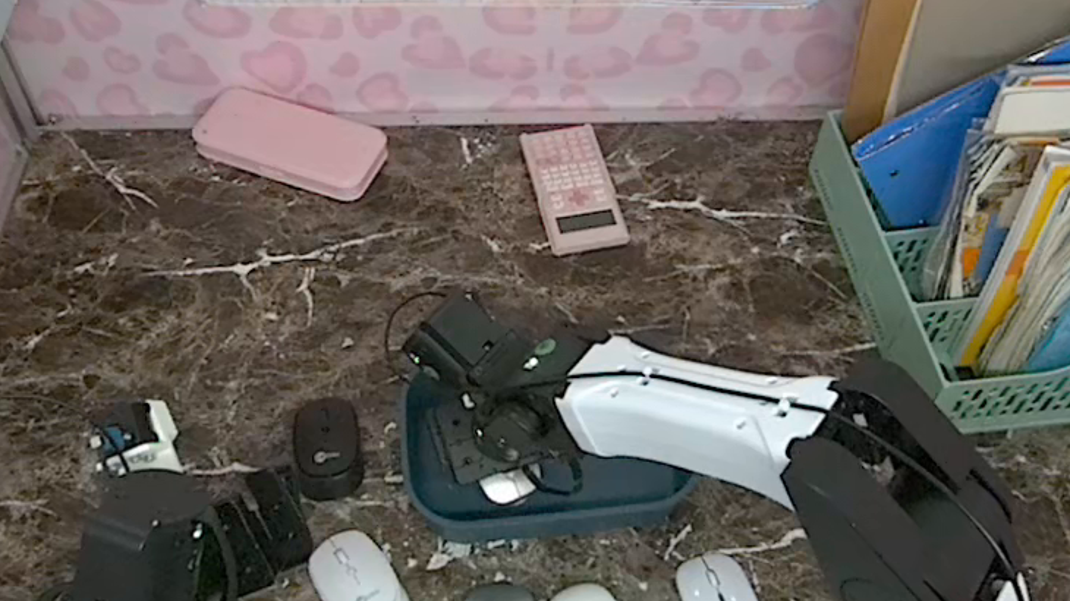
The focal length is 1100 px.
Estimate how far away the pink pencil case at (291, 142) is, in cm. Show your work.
Endpoints: (198, 114), (384, 170)
Real size ≈ 22.1 cm
Size in the image = √((384 − 198)² + (170 − 114)²) = 194 px
Distance = focal length × real size / size in the image = 1100 × 22.1 / 194 = 125.3 cm
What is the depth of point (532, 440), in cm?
70.9
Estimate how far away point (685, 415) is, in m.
0.634
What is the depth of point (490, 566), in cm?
90.6
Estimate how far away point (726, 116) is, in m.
1.256
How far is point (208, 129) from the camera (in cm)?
119.6
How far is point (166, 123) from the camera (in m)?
1.238
